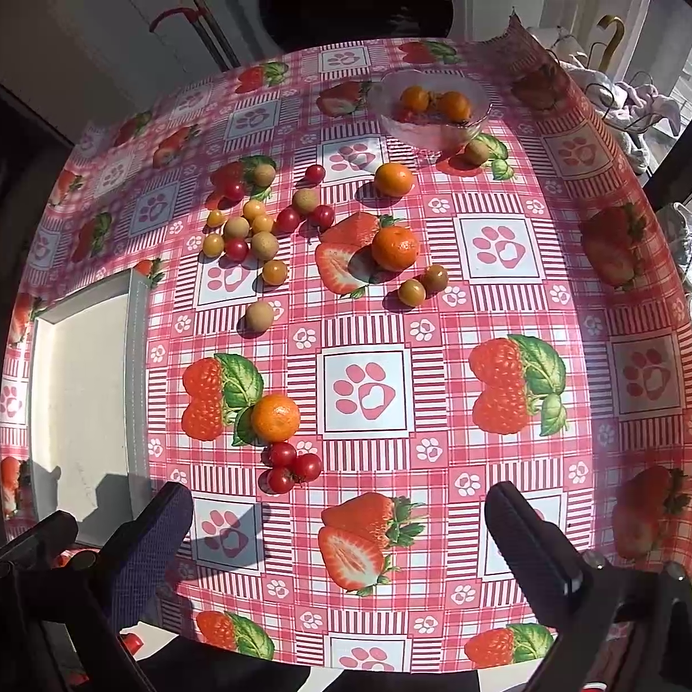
Q: What does the tangerine at pixel (276, 417) measure across? (in millimeters) Use a full sentence.
A: Edge to edge, the tangerine at pixel (276, 417) spans 38 millimeters.
Q: Which of these two is further from the camera: the tangerine at pixel (276, 417), the white rectangular tray at pixel (75, 396)? Use a full sentence.
A: Of the tangerine at pixel (276, 417) and the white rectangular tray at pixel (75, 396), the camera is farther from the white rectangular tray.
